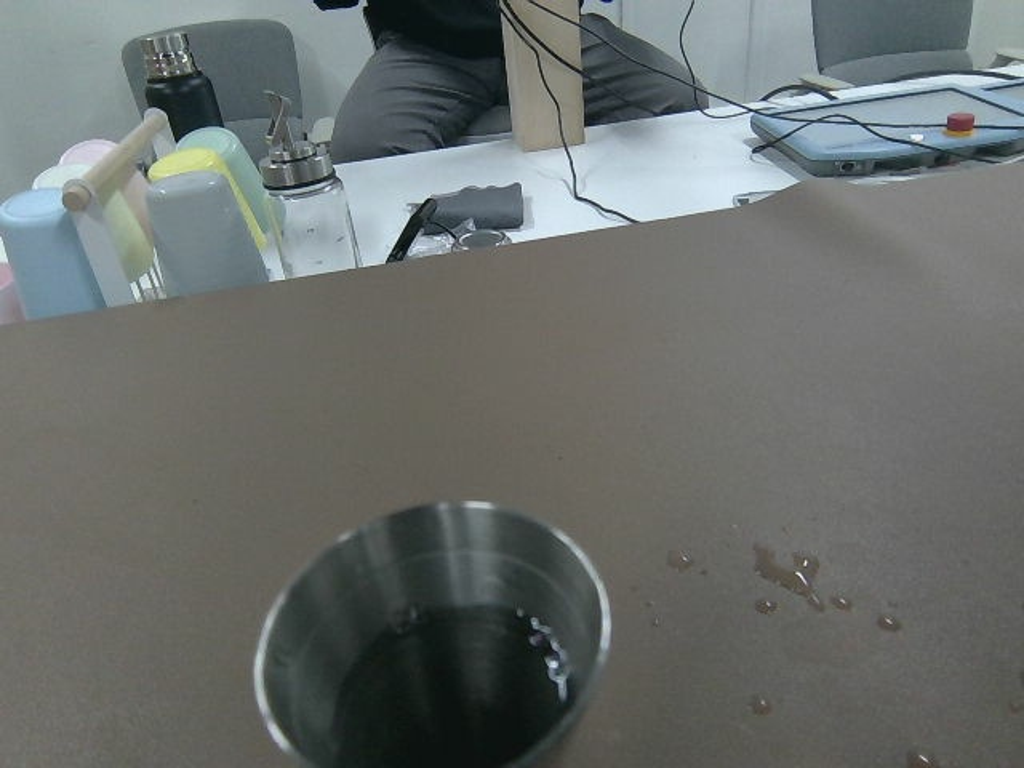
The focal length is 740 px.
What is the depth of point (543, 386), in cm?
35.8
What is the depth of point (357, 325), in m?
0.431
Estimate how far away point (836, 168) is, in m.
0.856
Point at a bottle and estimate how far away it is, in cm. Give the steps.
Pixel: (180, 88)
Edges: (146, 93), (204, 75)
Span in the image = sqrt((204 - 146)^2 + (93 - 75)^2) = 61 px
Real span ≈ 6.1 cm
Depth = focal length * real span / span in the image = 740 * 6.1 / 61 = 74.0 cm
